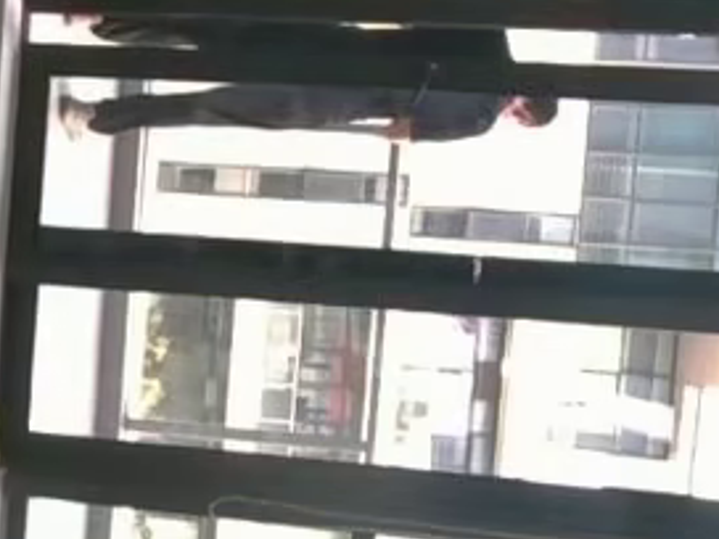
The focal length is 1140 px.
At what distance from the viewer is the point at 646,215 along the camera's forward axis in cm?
282.8

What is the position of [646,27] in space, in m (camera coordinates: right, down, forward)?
(0.656, -0.561, 2.877)

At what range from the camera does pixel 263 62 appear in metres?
2.921

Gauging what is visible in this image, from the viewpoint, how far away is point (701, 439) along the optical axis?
2736 mm

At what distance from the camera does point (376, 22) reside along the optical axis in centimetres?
293.0

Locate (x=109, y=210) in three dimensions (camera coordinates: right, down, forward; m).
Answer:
(-0.656, -0.156, 2.942)

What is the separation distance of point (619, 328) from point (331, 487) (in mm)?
771

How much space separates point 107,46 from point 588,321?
1.382 metres

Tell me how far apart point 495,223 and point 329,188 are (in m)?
0.415

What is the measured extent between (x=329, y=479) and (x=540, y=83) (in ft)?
3.553

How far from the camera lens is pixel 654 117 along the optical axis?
9.364ft

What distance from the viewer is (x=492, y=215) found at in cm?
286.4

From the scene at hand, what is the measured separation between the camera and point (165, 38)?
2943 millimetres

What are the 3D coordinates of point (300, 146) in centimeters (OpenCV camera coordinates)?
(-16.0, -30.7, 292.6)

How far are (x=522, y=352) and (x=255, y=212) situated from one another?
2.440 feet

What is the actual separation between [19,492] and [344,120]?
1.259 metres

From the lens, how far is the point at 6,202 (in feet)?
9.304

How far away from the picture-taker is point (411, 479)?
277.3 cm
